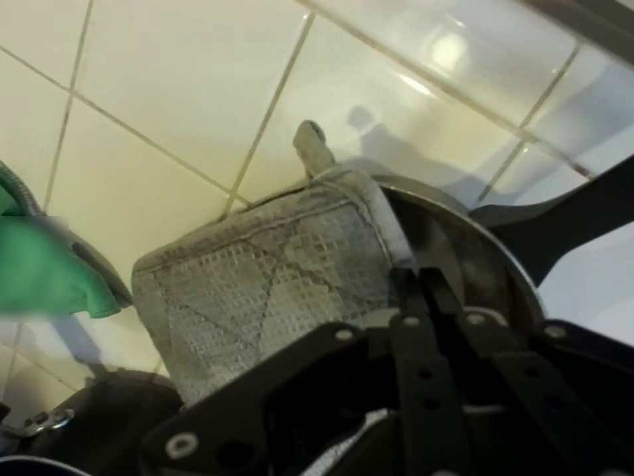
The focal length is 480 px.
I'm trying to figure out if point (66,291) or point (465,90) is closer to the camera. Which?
point (465,90)

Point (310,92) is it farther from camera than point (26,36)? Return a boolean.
false

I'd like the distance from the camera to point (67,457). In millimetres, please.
275

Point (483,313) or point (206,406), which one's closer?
point (206,406)

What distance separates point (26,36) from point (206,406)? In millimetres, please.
279

